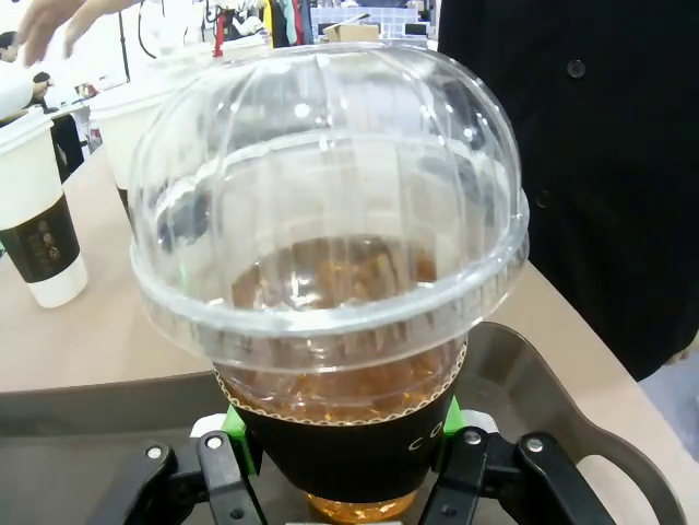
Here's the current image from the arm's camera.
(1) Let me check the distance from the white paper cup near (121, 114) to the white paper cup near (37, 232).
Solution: 13.0 centimeters
